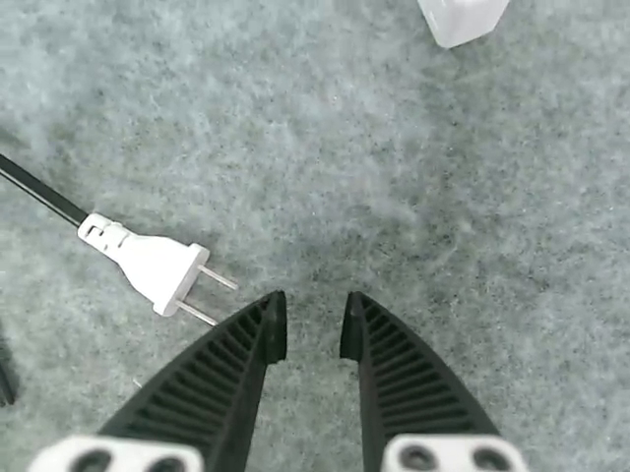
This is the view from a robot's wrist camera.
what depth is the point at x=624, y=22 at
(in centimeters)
16.7 cm.
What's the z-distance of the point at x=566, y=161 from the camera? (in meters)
0.162 m.
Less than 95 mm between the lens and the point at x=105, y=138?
No.
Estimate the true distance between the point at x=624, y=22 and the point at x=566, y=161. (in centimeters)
6.0 cm.
